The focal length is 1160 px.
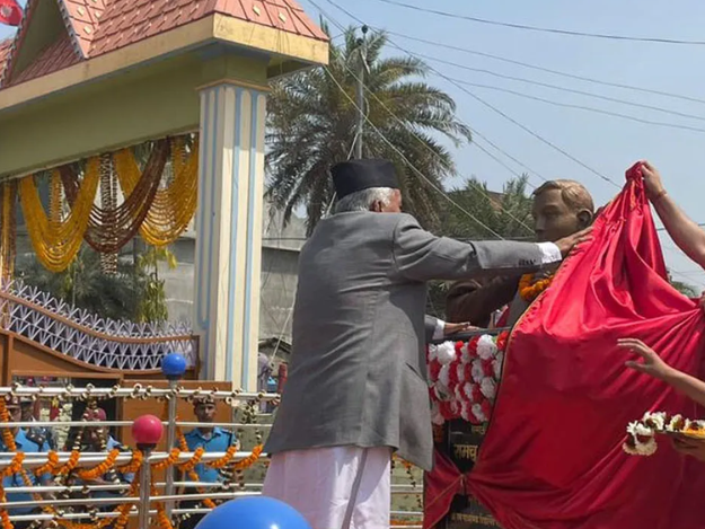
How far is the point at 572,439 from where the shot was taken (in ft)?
11.9

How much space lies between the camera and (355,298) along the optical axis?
3495 millimetres

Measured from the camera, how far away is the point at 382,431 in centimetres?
341

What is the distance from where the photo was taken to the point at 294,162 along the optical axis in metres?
26.5

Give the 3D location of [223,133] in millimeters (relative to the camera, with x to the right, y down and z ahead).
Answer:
(-1392, -1426, 12961)

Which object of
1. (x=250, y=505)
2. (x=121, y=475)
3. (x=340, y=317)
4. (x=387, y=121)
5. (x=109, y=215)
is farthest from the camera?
(x=387, y=121)

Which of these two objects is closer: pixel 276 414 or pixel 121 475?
pixel 276 414

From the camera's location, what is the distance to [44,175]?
16790 mm

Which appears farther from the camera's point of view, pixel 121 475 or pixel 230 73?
pixel 230 73

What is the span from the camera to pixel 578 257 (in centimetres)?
388

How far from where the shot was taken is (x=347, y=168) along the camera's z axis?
12.4 ft

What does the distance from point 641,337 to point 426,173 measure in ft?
74.2

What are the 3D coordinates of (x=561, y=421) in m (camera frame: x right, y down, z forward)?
(0.66, 0.50, 3.64)

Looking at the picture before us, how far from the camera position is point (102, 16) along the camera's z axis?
50.6 feet

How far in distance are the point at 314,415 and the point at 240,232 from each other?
9704 mm

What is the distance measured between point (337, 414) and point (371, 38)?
23838 mm

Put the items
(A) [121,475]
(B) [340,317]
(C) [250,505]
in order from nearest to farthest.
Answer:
(C) [250,505]
(B) [340,317]
(A) [121,475]

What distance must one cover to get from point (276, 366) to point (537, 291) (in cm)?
1968

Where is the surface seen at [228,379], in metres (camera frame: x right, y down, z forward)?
(-1.37, 1.28, 13.02)

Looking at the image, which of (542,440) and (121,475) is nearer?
(542,440)

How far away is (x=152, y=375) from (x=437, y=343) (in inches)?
384

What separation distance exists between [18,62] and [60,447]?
790 cm

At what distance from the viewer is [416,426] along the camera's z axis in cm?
349
